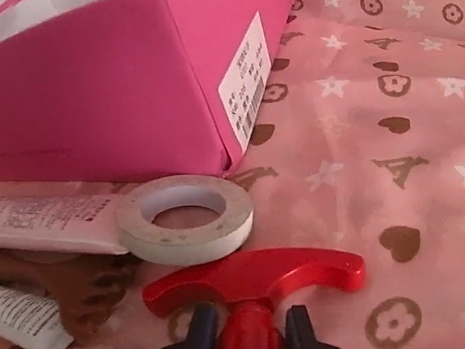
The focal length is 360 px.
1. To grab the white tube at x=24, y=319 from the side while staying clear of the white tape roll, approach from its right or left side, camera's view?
left
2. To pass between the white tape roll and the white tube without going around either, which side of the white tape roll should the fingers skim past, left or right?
left
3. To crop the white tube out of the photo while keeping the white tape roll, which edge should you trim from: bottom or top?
bottom
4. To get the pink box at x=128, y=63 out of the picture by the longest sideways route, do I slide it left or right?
right
